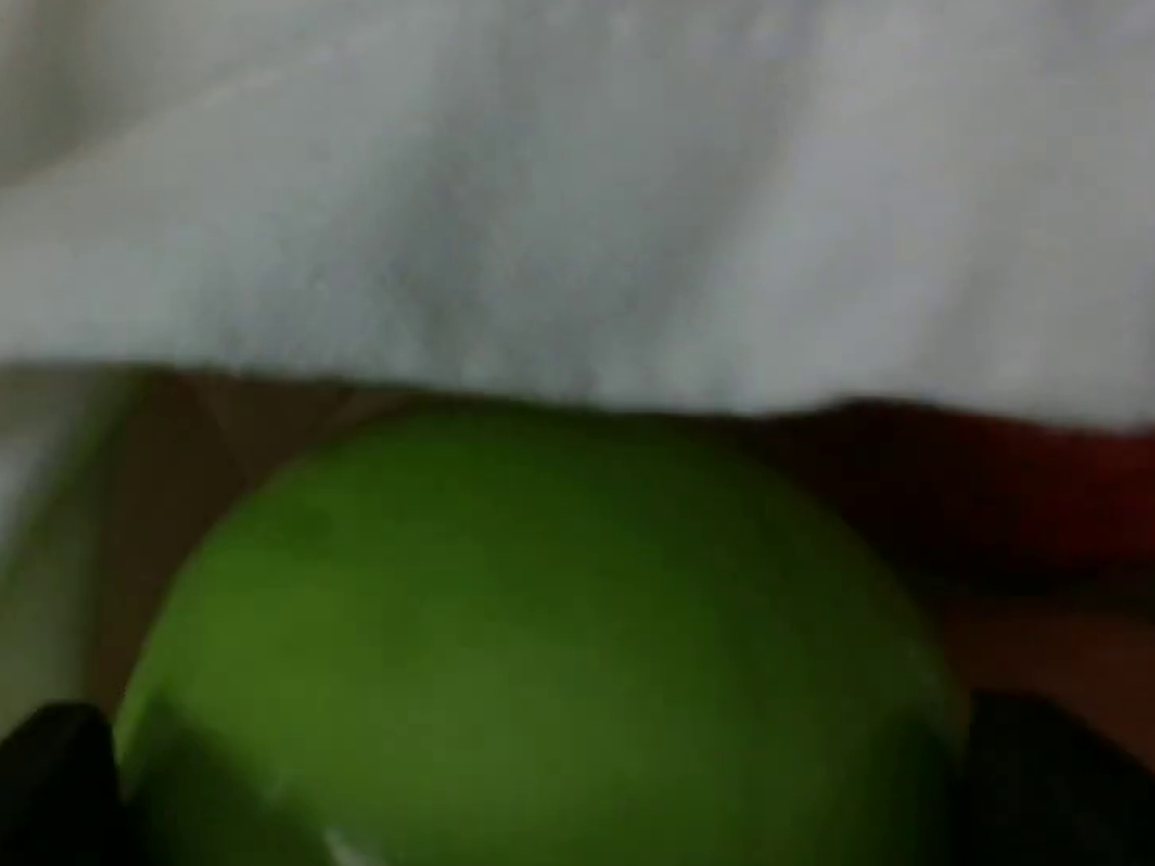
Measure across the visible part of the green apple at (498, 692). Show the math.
Actual size ≈ 6.5 cm
Edge pixels: (127, 692), (956, 692)
Size in pixels = 956 − 127 = 829 px
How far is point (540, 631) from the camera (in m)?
0.10
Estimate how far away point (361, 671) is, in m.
0.10
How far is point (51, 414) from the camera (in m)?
0.11
